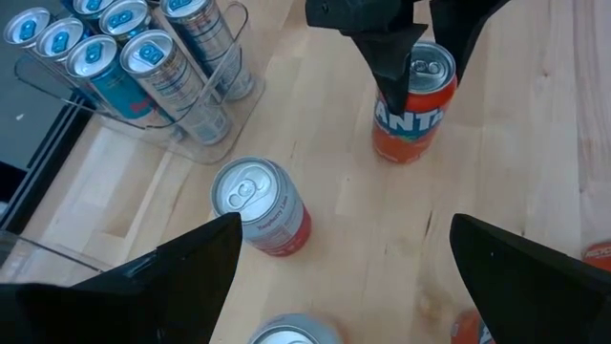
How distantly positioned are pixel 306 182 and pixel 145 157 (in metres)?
0.222

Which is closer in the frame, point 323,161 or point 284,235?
point 284,235

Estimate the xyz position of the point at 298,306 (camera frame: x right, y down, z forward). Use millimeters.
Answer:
(-10, 132, 310)

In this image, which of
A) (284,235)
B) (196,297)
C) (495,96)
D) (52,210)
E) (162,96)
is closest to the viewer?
(196,297)

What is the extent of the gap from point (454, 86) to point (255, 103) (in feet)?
0.824

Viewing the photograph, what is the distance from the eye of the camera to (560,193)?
311 millimetres

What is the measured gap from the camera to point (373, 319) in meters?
0.294

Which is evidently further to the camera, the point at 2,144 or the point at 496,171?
the point at 2,144

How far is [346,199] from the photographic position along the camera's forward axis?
1.133 feet

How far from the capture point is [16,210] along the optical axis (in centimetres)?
39.3

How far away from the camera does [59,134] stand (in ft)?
1.408

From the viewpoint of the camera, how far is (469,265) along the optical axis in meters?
0.092

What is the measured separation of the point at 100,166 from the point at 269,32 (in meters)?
0.305

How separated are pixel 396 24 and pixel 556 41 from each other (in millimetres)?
331

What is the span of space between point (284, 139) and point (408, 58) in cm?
20.1

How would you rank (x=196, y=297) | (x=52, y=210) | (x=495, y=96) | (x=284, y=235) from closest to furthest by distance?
(x=196, y=297)
(x=284, y=235)
(x=495, y=96)
(x=52, y=210)

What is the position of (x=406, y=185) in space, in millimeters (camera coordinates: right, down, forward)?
(108, 12, 340)

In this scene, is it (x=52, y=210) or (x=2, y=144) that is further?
(x=2, y=144)

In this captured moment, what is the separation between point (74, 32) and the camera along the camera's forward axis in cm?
31.1

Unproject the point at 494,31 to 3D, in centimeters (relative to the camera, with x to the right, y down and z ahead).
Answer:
(24.3, -18.8, 40.1)

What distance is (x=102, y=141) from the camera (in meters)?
0.430

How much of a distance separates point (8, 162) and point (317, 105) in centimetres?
43.4

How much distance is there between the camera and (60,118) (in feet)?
1.444
